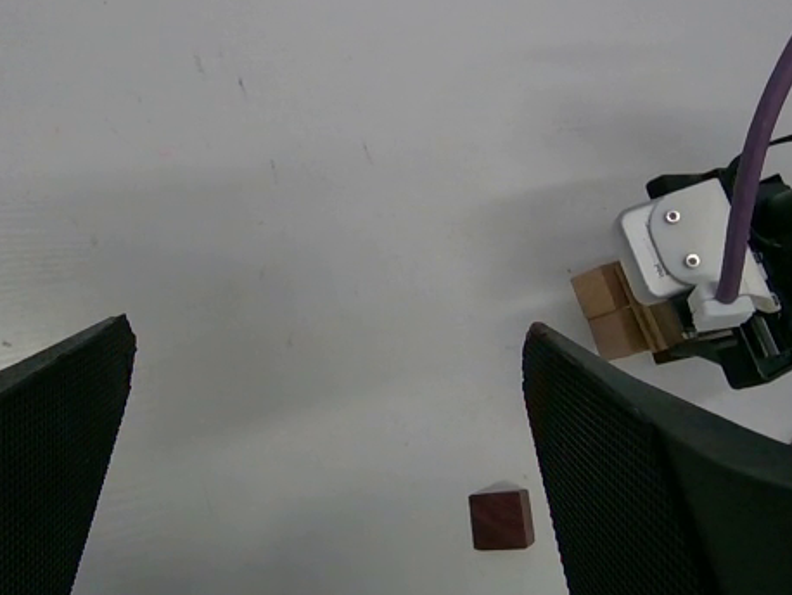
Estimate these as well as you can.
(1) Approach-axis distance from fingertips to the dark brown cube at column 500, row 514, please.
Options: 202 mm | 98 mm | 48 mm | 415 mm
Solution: 48 mm
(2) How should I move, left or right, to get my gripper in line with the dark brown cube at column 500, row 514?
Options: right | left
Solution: right
